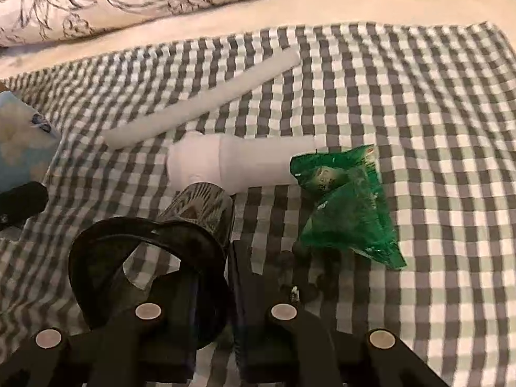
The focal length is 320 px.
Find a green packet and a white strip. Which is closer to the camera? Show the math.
Green packet: pixel (352, 216), depth ~ 16.6 cm
White strip: pixel (149, 127), depth ~ 29.1 cm
Comparison: 16.6 < 29.1
Closer to the camera: green packet
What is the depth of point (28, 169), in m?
0.165
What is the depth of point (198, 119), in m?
0.284
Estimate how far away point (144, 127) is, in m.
0.291
